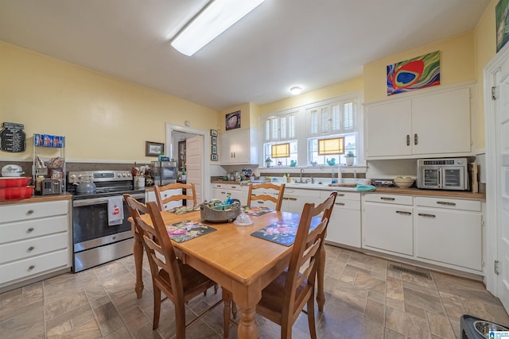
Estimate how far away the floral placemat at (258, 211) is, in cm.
177.0
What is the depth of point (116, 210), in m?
2.361
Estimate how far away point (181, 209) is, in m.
1.787
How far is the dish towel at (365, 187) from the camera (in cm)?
242.4
